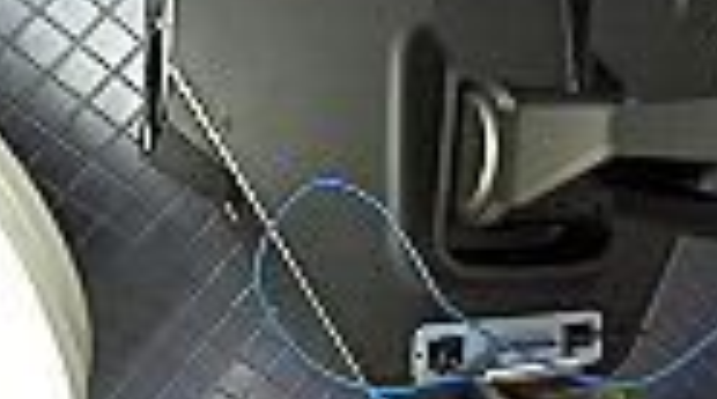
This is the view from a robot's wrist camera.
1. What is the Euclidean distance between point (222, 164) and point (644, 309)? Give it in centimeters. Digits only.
46.6
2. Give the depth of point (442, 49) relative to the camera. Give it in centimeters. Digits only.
44.4
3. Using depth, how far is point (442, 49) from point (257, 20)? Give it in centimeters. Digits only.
15.6
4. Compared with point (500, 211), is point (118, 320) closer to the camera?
No.
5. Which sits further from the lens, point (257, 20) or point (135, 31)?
point (135, 31)
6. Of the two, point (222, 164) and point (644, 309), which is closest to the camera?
point (222, 164)
